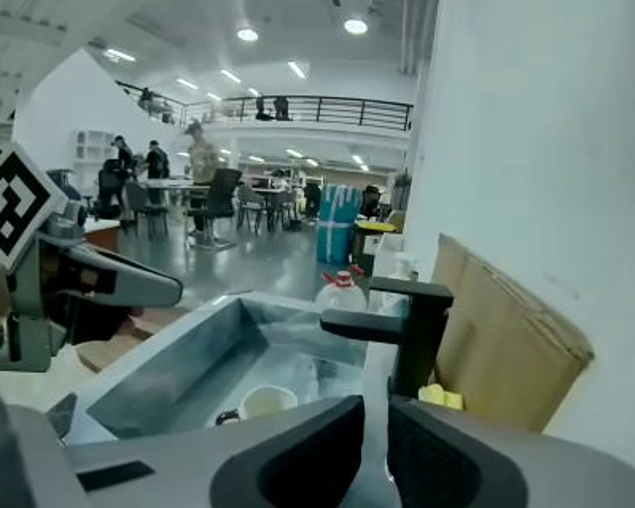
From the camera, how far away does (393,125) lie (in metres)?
5.881

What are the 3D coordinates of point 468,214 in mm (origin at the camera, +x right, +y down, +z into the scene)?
(333, -97, 468)

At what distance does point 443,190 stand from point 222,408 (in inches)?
36.25

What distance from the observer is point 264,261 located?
9.264ft

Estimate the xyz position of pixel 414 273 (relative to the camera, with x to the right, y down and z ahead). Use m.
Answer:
(0.456, 0.087, 1.068)

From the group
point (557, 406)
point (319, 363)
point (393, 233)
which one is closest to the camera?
point (557, 406)

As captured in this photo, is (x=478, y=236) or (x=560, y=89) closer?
(x=560, y=89)

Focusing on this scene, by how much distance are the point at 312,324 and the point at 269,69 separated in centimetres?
707.0

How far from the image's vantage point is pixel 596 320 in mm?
95

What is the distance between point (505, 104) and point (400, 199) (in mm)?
4719

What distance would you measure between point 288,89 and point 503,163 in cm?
698.1

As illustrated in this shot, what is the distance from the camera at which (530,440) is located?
41mm

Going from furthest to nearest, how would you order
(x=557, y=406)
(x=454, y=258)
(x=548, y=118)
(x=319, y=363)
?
(x=319, y=363)
(x=454, y=258)
(x=548, y=118)
(x=557, y=406)

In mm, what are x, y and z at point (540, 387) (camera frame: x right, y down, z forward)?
(166, 101, 116)

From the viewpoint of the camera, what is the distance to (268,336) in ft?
1.966

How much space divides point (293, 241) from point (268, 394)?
11.619 feet

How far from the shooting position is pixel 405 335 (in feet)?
0.864

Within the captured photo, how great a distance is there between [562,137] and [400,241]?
2139 millimetres

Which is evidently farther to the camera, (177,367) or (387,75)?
(387,75)

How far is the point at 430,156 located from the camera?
132.6 centimetres

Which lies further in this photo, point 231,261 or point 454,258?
point 231,261

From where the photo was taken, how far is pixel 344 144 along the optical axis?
6.189 m

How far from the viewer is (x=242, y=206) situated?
413.1 cm
